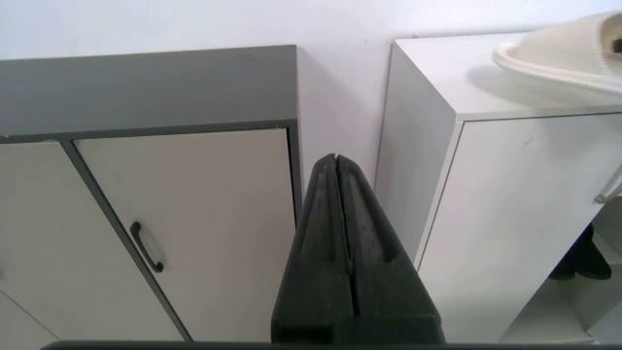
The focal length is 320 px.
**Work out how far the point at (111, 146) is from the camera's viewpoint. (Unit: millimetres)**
That's 360 millimetres.

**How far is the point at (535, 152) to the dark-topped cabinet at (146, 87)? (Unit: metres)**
Somewhere around 0.499 metres.

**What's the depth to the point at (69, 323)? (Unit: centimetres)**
I'd say 61.1 centimetres.

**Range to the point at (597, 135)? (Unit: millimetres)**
370 millimetres or so.

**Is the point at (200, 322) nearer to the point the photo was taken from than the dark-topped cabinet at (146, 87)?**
nope

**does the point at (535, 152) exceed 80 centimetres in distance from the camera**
nope

